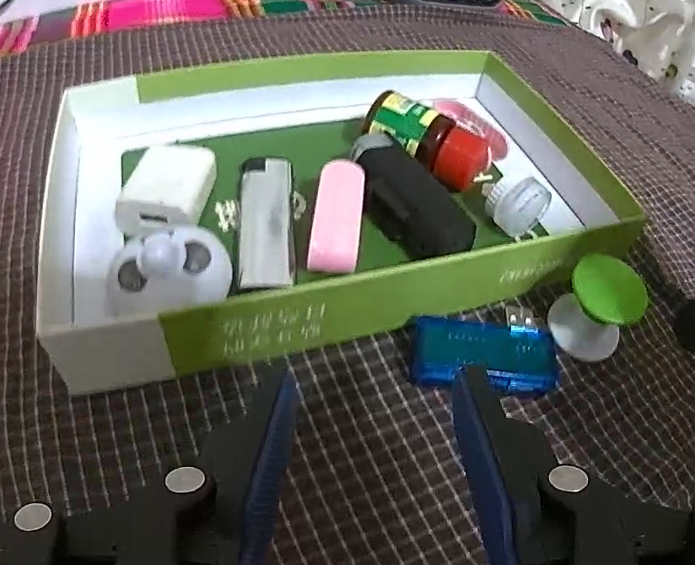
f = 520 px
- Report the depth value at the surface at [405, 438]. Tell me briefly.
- 6.5 inches.
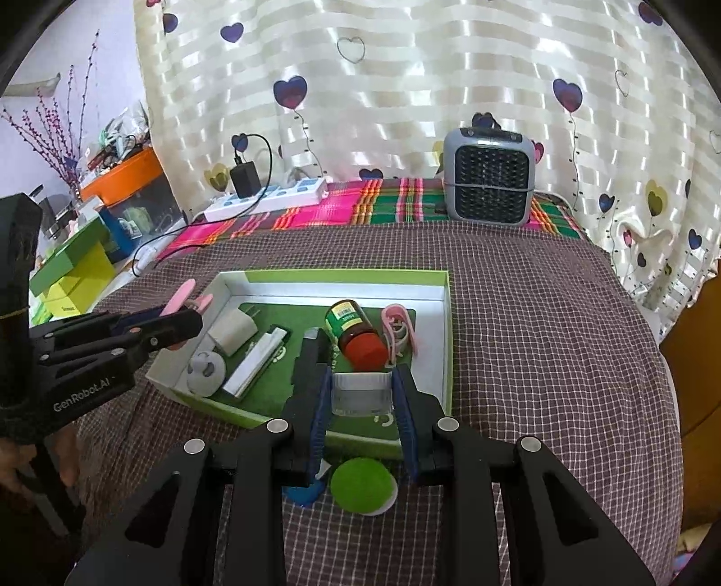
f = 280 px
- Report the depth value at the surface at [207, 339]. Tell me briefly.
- 10.0 inches.
